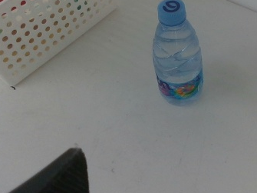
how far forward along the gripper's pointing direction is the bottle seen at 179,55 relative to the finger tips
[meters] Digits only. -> 0.302
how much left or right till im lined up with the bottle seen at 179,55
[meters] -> left: 0.002
